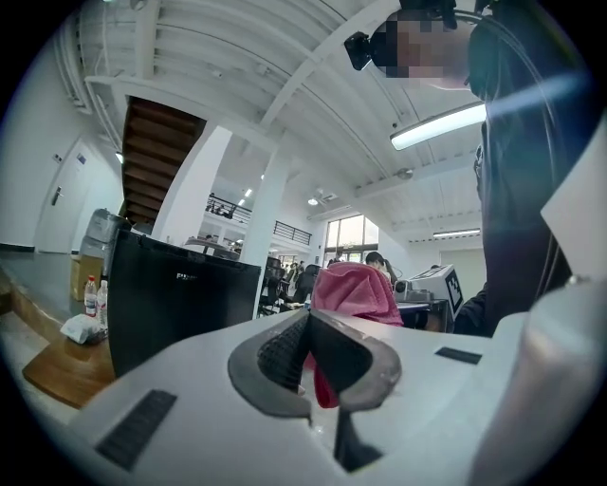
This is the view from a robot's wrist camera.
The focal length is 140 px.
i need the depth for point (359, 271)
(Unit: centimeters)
15 centimeters.
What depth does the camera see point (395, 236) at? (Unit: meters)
3.89 meters, roughly.
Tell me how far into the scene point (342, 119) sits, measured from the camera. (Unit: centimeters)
Somewhere near 132 centimeters.
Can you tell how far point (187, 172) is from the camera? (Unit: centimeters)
The depth is 110 centimeters.
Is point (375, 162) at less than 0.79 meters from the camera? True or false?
False.
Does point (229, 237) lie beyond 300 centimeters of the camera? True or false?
True.
